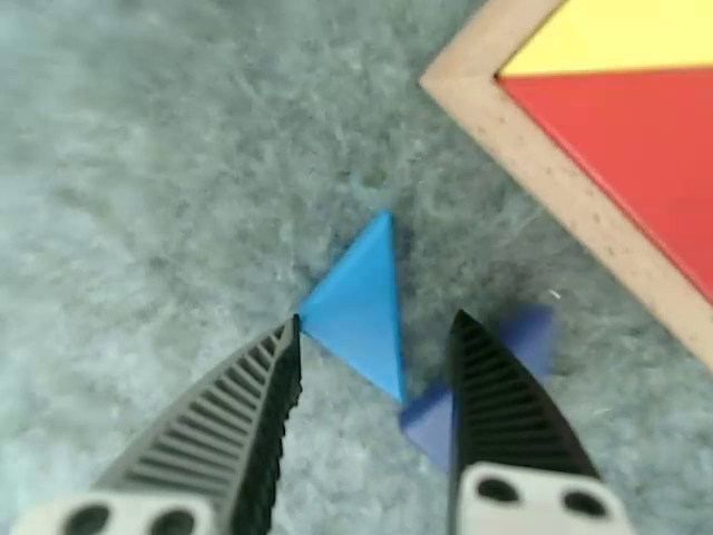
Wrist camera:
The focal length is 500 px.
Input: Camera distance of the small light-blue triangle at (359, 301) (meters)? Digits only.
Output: 0.115
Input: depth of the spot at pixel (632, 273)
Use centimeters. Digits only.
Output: 11.0
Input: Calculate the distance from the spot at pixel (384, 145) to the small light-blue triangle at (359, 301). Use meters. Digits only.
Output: 0.035
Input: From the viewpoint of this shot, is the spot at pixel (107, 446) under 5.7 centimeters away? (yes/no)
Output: No
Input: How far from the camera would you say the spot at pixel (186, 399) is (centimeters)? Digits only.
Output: 9.3
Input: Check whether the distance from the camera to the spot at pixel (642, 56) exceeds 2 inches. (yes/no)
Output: Yes
